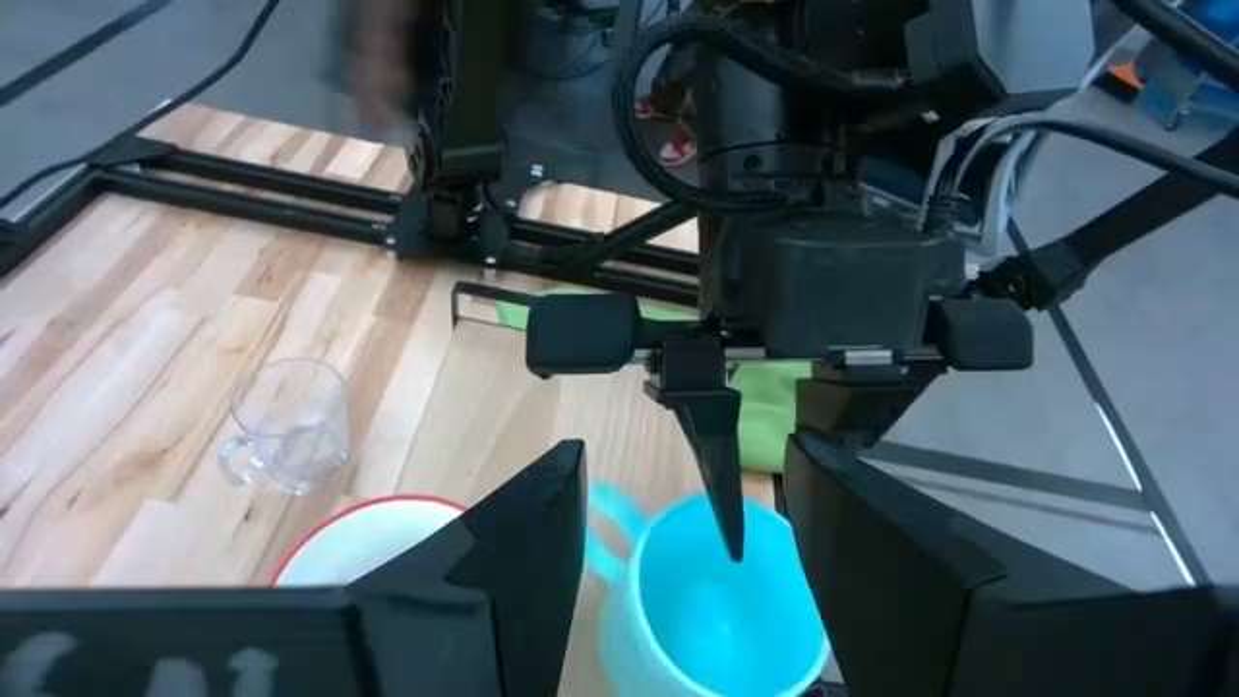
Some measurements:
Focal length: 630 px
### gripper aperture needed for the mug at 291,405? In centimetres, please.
approximately 9.1 centimeters

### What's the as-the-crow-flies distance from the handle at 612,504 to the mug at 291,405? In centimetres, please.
approximately 32.6 centimeters

